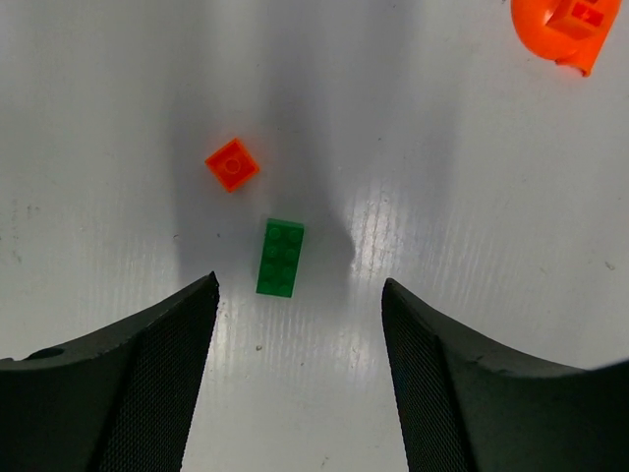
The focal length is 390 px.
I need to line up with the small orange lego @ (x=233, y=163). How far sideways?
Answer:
Approximately 2.7 cm left.
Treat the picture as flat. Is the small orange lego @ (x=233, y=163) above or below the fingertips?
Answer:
The small orange lego @ (x=233, y=163) appears above the fingertips in the picture.
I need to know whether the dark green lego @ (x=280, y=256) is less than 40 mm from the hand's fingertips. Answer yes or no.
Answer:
yes
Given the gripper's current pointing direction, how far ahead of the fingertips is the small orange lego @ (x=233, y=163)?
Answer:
That'd be 4.0 cm.
